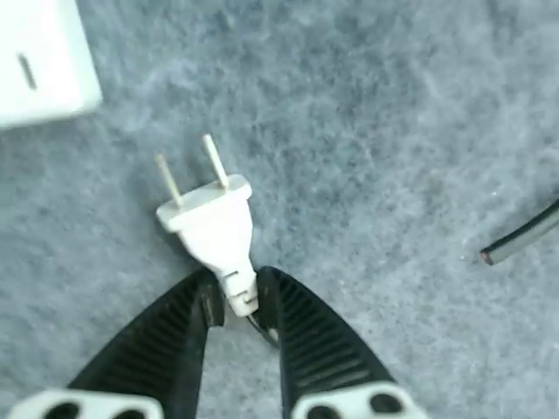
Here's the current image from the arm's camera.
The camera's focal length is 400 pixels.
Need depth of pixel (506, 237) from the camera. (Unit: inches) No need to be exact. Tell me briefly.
Roughly 6 inches.
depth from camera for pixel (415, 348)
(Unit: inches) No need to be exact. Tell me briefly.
Around 6 inches.
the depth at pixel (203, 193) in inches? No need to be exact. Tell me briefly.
Approximately 5 inches.
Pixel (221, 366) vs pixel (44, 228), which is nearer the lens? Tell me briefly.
Looks like pixel (44, 228).
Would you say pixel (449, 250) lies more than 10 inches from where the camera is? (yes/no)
No.
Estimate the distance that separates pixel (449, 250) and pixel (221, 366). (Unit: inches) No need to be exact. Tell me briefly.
About 4 inches, straight-line.
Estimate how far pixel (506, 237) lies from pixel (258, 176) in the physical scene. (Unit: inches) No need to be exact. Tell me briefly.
4 inches or so.
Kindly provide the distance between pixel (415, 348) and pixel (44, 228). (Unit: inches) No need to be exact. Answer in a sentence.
The distance is about 5 inches.
